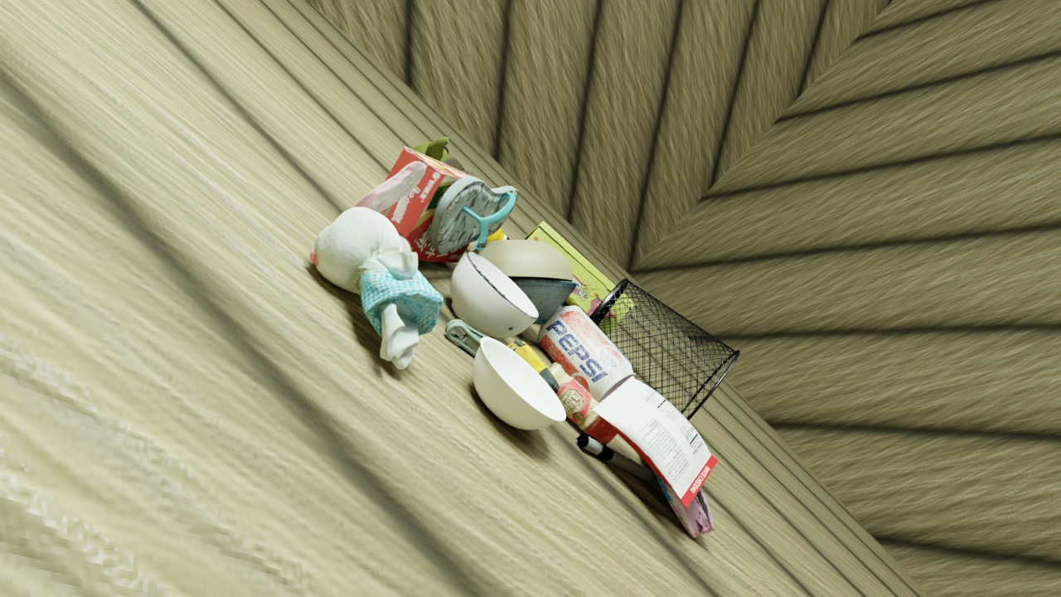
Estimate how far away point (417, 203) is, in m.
0.902
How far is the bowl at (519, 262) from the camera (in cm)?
102.7
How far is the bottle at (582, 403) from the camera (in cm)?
88.6
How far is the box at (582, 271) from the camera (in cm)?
135.4
